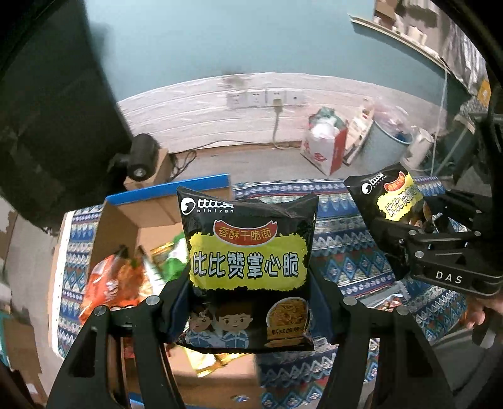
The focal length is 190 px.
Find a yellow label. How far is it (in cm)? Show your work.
Location: (273, 264)
Edges: (190, 261), (303, 262)
Apparent size = √((303 − 190)² + (262 − 261)²) = 113 px
True size ≈ 5.6 cm
Depth = focal length × true size ÷ apparent size = 190 × 5.6 ÷ 113 = 9.4 cm
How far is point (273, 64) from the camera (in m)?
0.601
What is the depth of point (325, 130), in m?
0.684
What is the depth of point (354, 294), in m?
0.279
